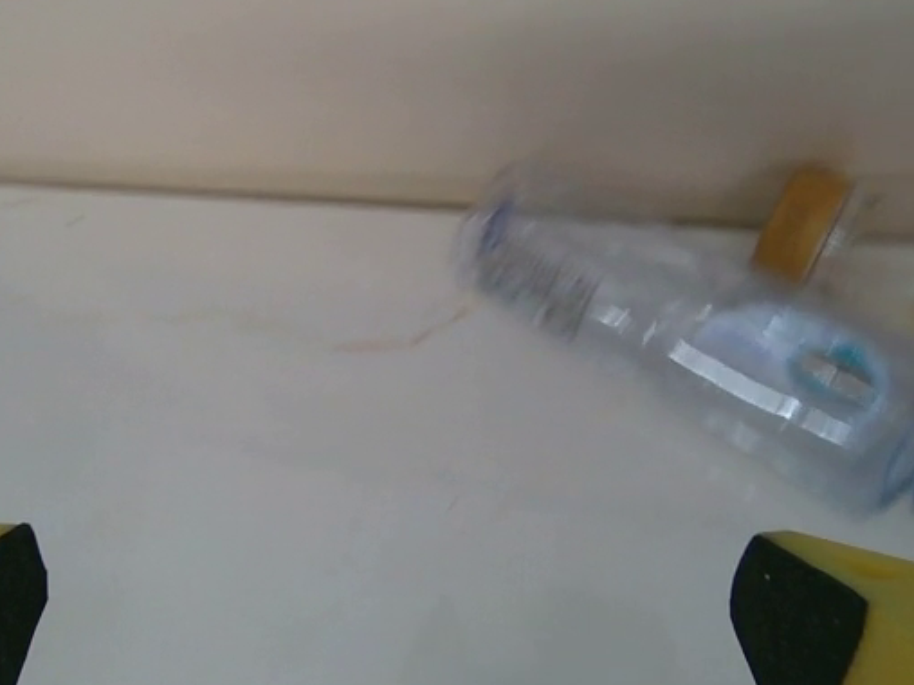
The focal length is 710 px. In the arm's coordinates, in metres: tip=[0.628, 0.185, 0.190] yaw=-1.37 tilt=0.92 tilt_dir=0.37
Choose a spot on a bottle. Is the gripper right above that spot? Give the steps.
Bottle: pixel (839, 399)
Spot straight below the gripper: (487, 611)
Offset right in the picture ≈ 0.113 m
Offset up in the picture ≈ 0.058 m
Picture right, in the arm's axes = (cos(yaw), sin(yaw)) = (cos(-1.37), sin(-1.37)) = (0.199, -0.980)
Picture up, in the arm's axes = (-sin(yaw), cos(yaw)) = (0.980, 0.199)
Move = offset right × picture right + offset up × picture up = 0.113 × (0.199, -0.980) + 0.058 × (0.980, 0.199) = (0.079, -0.099) m
Target = tip + move = (0.628, 0.185) + (0.079, -0.099) = (0.707, 0.086) m
Length of the move = √(0.079² + (-0.099)²) = 0.127 m
Lined up (within 0.02 m)? 0.127 ≥ 0.02, so no
